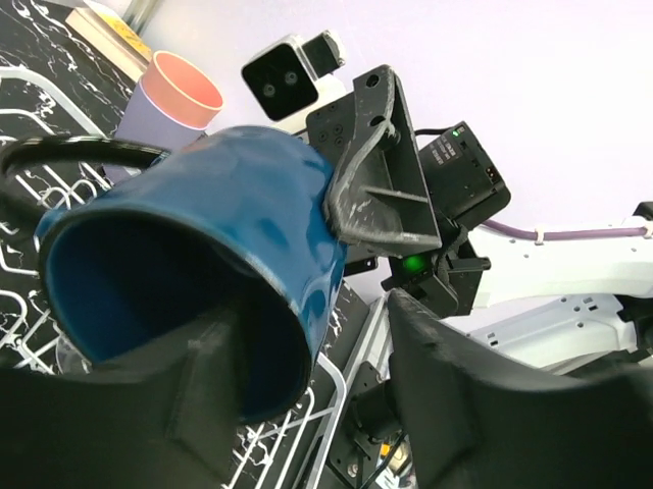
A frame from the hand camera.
closer one? the spot at pixel 215,340 / the spot at pixel 468,74
Options: the spot at pixel 215,340 | the spot at pixel 468,74
=> the spot at pixel 215,340
whats closer to the camera the spot at pixel 27,102 or the spot at pixel 365,334
Options: the spot at pixel 365,334 | the spot at pixel 27,102
=> the spot at pixel 27,102
From where this photo was taken, how far away is the spot at pixel 625,352?
Options: 7.0 inches | 4.6 inches | 16.4 inches | 10.7 inches
=> 16.4 inches
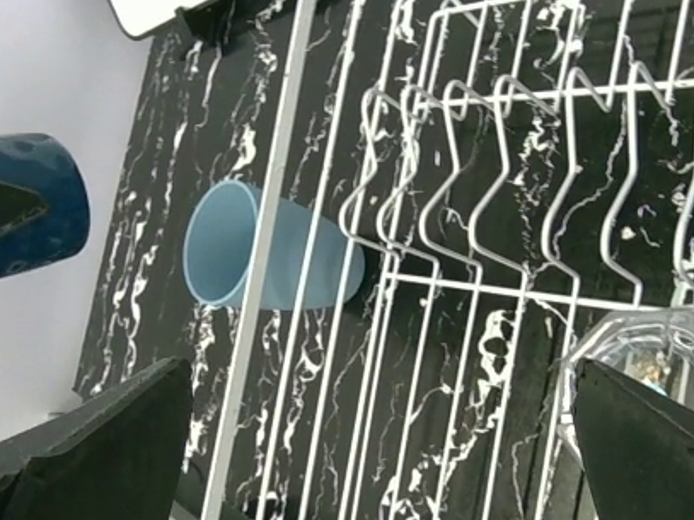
closer one? the spot at pixel 29,288 / the spot at pixel 186,493
Options: the spot at pixel 186,493 | the spot at pixel 29,288
=> the spot at pixel 186,493
whats closer to the camera the spot at pixel 36,345 or the spot at pixel 386,454
Options: the spot at pixel 386,454 | the spot at pixel 36,345
=> the spot at pixel 386,454
From where this photo was taken, how far away is the spot at pixel 459,34?
Options: 17.6 inches | 9.1 inches
=> 17.6 inches
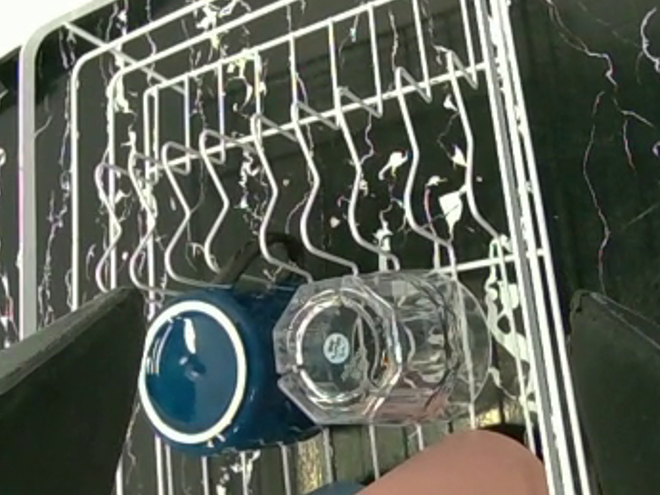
closer one? the spot at pixel 421,115 / the spot at pixel 500,41
Options: the spot at pixel 500,41 | the spot at pixel 421,115
=> the spot at pixel 500,41
whats closer to the camera the spot at pixel 136,119 or the spot at pixel 270,157
Options: the spot at pixel 270,157 | the spot at pixel 136,119
=> the spot at pixel 270,157
From where this photo was taken, how far away is the spot at pixel 278,425?
Options: 4.7 inches | 10.1 inches | 14.9 inches | 6.9 inches
=> 14.9 inches
